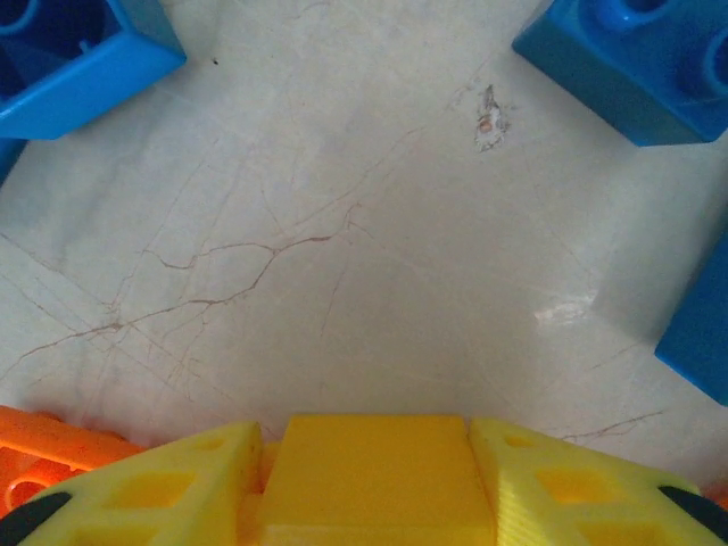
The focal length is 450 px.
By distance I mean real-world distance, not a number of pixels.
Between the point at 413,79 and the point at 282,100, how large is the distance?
0.025 metres

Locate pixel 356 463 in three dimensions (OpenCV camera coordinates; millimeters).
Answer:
(0, 35, 82)

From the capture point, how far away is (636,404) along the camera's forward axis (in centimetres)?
9.5

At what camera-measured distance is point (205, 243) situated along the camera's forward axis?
93 millimetres

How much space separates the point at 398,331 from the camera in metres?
0.095

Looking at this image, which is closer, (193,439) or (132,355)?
(193,439)

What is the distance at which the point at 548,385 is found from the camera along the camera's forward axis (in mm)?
96

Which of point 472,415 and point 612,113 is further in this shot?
point 472,415

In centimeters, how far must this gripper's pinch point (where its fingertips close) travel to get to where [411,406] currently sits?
1.4

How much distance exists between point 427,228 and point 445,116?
0.021m

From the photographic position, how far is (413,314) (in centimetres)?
9.3

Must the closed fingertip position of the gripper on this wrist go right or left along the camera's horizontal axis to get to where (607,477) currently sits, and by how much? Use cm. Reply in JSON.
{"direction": "right", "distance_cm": 3.6}

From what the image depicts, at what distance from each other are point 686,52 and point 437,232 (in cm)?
4.6

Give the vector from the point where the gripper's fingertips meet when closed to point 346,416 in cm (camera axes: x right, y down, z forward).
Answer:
(-0.3, -0.4, 0.6)

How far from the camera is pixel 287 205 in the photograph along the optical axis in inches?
3.52

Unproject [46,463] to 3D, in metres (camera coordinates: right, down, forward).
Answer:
(-0.067, 0.041, 0.095)

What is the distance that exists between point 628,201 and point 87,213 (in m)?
0.109

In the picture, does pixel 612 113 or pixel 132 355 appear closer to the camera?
pixel 612 113

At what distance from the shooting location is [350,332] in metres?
0.095

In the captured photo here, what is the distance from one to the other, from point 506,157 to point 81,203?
0.086 meters

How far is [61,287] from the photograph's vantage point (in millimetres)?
97

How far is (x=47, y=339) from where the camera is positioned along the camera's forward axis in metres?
0.100

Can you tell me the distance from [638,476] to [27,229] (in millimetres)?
122

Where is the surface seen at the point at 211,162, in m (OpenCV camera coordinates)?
(-0.029, -0.022, 0.088)
